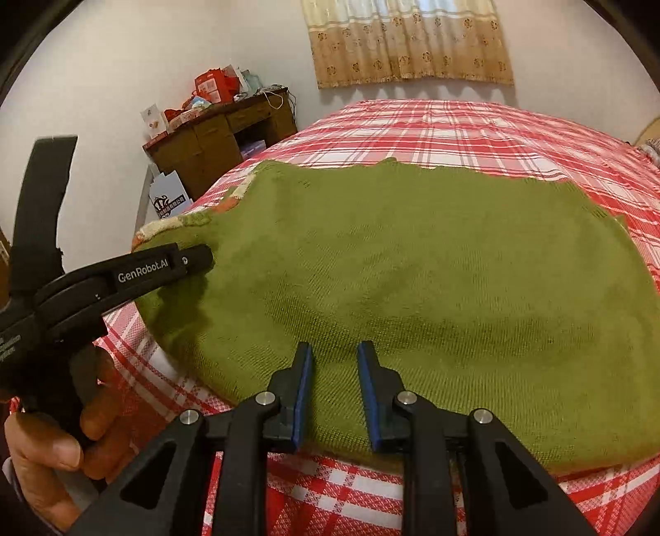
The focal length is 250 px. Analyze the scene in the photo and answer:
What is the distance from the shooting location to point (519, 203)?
0.173m

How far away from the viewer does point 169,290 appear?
15.7cm

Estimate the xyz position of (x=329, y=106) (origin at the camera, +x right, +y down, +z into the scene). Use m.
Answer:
(-0.021, -1.518, 1.800)

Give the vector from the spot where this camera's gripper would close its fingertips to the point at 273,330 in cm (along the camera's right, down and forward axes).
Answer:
(-3.2, -1.2, 0.1)

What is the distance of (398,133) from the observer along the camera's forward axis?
40.5 centimetres

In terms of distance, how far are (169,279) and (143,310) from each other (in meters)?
0.043

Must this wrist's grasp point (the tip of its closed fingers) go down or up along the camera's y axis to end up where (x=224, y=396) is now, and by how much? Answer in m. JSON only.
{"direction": "down", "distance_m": 0.024}

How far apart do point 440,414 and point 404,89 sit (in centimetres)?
213.7

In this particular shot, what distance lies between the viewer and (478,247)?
5.82 inches

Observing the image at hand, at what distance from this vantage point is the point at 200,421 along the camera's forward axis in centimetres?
6.2

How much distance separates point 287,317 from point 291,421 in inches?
2.75

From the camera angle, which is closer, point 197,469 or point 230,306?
point 197,469

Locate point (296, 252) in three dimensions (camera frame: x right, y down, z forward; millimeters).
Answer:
(-24, -20, 166)

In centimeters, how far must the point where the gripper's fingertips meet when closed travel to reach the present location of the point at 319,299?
2.9

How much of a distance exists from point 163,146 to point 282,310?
1.834m

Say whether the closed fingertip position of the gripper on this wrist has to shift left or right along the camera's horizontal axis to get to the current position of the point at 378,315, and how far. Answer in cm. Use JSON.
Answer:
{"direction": "right", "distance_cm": 2.2}

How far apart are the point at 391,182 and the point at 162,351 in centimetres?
25.5

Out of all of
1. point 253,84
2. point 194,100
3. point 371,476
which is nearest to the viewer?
point 371,476

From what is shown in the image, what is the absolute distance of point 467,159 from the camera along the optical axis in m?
0.272

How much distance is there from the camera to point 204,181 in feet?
4.501

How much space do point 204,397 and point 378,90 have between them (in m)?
2.181

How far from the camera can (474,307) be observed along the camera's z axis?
0.388 ft

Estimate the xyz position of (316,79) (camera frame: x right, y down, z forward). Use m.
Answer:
(-0.132, -1.732, 1.634)

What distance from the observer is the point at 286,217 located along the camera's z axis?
0.659 ft

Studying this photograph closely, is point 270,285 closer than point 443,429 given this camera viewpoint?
No

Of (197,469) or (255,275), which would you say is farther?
(255,275)

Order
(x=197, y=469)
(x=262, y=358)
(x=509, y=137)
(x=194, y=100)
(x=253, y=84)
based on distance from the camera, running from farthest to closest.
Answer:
(x=253, y=84), (x=194, y=100), (x=509, y=137), (x=262, y=358), (x=197, y=469)
